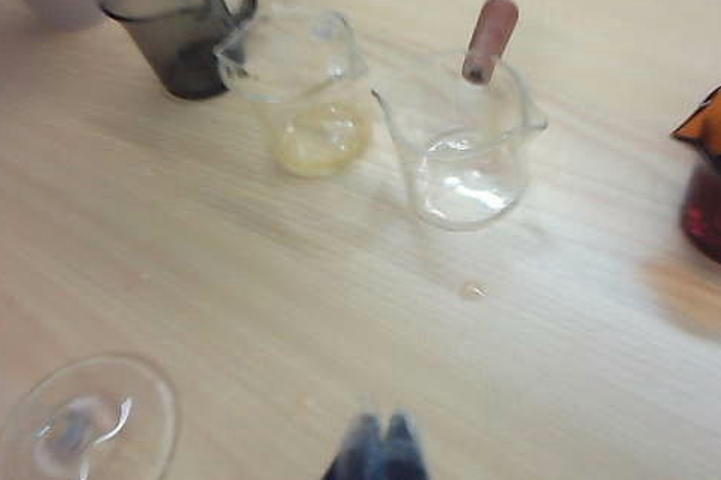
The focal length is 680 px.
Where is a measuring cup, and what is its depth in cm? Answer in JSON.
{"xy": [459, 132], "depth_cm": 34.8}
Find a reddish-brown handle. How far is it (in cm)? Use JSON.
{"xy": [498, 12], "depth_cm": 33.0}
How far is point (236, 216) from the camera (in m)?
0.33
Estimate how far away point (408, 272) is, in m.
0.30
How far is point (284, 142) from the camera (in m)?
0.36
